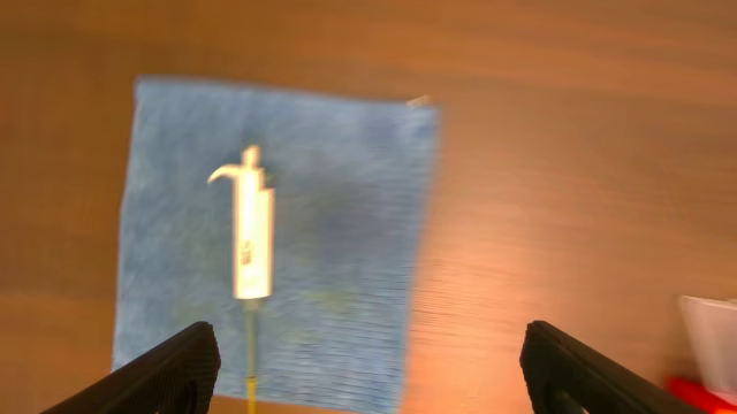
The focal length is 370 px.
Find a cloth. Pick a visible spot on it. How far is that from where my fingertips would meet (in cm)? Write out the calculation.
Where the fingertips would meet: at (361, 346), depth ≈ 9.6 cm
Cloth: at (347, 147), depth ≈ 35.7 cm
Forward = object depth − fingertip depth = 35.7 − 9.6 = 26.1 cm
Right of the fingertips ≈ -1.3 cm
Down from the fingertips ≈ -9.4 cm
Straight-line distance = √(forward² + right² + down²) = √(26.1² + (-1.3)² + (-9.4)²) = 27.8 cm
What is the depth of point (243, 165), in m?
0.357
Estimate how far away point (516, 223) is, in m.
0.360
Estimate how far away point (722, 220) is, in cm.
35.6
